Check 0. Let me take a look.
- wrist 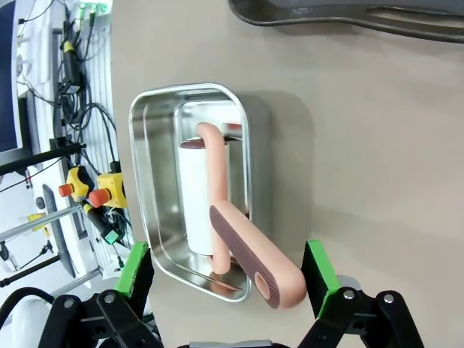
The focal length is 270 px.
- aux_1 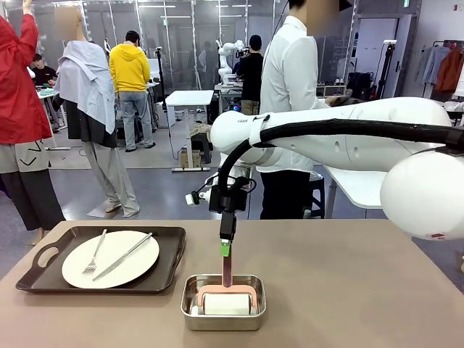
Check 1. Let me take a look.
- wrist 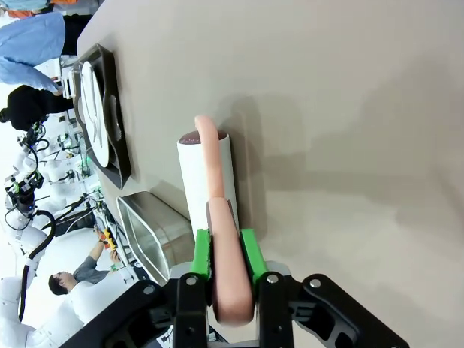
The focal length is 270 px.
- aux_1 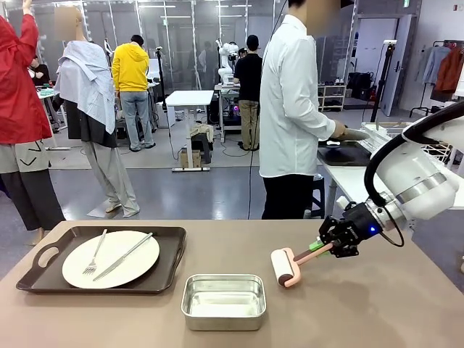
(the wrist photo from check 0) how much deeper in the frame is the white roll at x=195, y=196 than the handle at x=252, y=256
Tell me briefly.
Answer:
Roughly 0.086 metres.
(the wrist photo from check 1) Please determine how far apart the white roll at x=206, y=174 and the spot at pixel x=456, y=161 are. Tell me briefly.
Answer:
The distance is about 0.152 metres.
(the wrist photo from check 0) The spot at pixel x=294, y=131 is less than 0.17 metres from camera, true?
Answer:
No.
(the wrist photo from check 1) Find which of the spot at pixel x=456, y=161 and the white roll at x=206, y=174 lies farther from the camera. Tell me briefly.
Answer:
Looks like the white roll at x=206, y=174.
